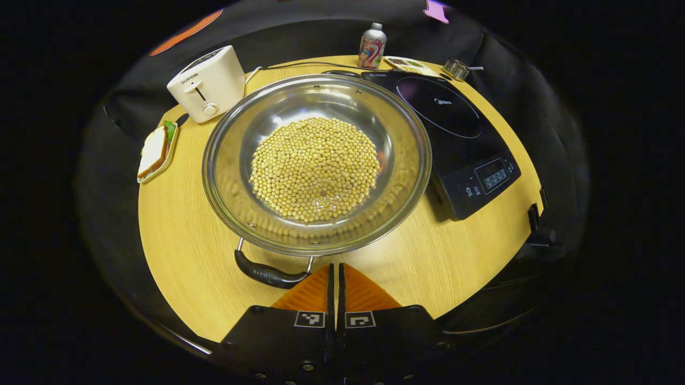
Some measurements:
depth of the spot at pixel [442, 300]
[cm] 16.7 centimetres
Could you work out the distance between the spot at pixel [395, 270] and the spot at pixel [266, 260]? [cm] 15.6 centimetres
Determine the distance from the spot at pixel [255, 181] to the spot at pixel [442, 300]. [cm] 31.5 centimetres
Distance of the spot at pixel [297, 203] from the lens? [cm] 18.6 centimetres
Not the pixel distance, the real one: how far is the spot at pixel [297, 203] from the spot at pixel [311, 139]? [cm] 9.4 centimetres
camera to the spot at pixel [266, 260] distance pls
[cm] 18.0 centimetres
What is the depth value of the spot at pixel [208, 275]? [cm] 16.2 centimetres
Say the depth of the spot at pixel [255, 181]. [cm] 18.8 centimetres
